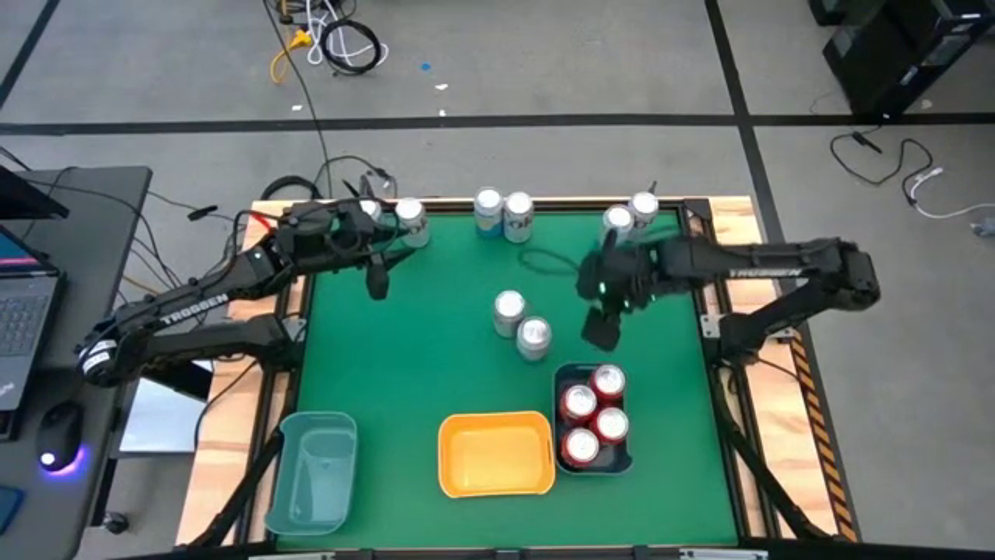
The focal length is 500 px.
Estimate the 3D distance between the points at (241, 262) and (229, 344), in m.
0.18
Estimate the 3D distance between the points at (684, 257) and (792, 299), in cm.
25.4
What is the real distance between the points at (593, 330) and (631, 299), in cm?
8.1
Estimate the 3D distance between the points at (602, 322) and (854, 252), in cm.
36.4
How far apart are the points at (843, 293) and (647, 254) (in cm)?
25.8
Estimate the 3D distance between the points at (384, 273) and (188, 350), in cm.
33.8
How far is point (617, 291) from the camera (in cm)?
72.4
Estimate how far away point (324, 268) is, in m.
0.81
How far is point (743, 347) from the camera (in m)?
0.89
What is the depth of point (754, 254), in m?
0.66
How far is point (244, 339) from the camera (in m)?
0.88
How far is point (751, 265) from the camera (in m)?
0.66
